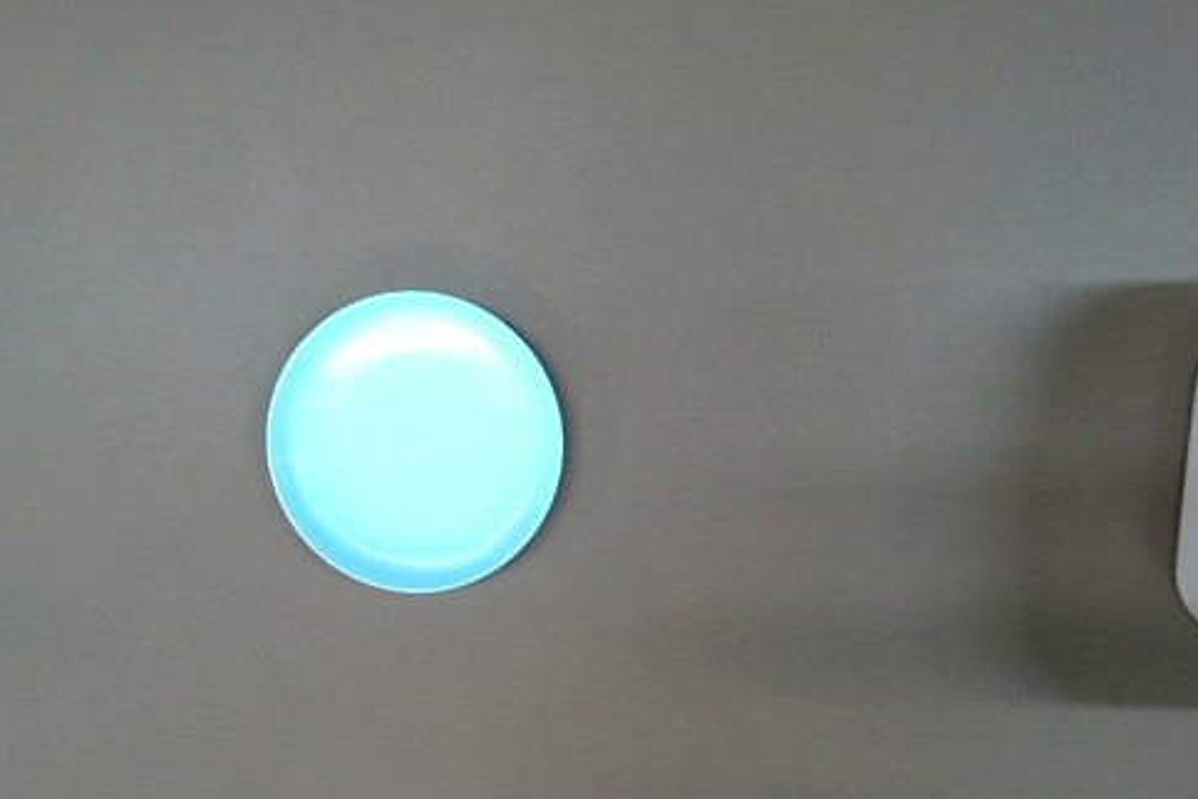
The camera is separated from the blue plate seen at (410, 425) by 60.5 cm.
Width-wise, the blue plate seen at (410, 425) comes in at 18.4 cm.
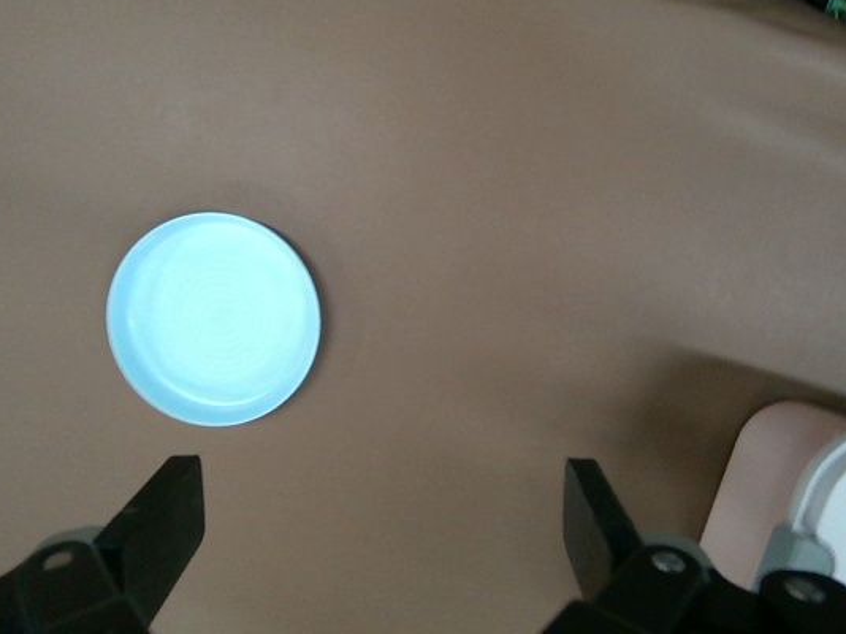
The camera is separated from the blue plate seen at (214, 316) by 54.0 cm.
